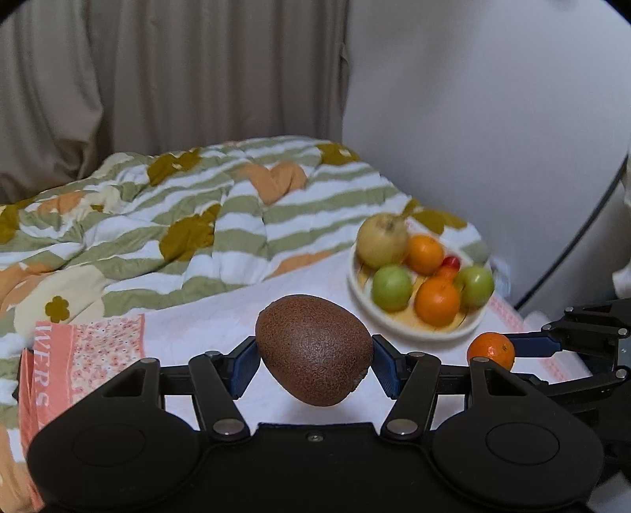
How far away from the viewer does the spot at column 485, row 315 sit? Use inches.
approx. 14.6 inches
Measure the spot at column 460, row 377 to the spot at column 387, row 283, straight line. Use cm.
approx. 24.6 centimeters
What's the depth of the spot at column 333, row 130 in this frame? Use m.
approx. 1.353 meters
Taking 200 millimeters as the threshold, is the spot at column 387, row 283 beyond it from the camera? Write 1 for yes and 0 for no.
1
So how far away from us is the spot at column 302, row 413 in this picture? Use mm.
approx. 264 millimeters
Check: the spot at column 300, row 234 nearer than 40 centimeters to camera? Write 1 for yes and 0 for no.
0
